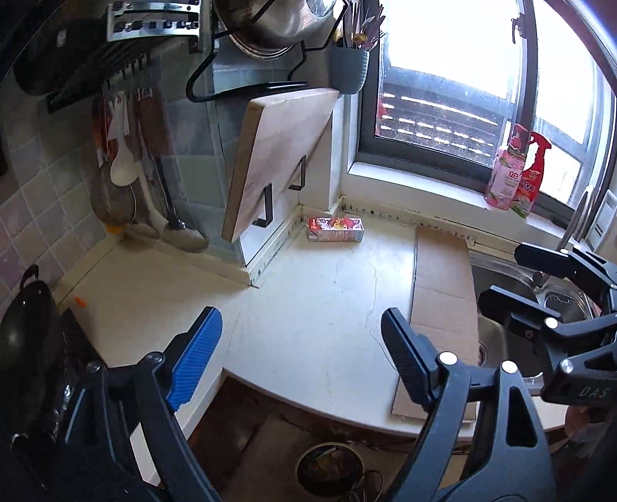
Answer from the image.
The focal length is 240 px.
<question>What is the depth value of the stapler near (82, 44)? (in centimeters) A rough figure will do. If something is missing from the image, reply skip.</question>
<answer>skip</answer>
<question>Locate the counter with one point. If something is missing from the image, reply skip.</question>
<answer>(309, 309)</answer>
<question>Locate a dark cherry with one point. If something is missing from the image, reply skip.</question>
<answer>skip</answer>
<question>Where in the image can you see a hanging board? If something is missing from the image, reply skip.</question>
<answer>(278, 155)</answer>
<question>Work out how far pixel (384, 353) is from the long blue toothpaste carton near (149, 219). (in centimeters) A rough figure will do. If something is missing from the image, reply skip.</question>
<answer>skip</answer>
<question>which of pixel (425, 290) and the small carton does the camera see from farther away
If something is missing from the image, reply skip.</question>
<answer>the small carton</answer>
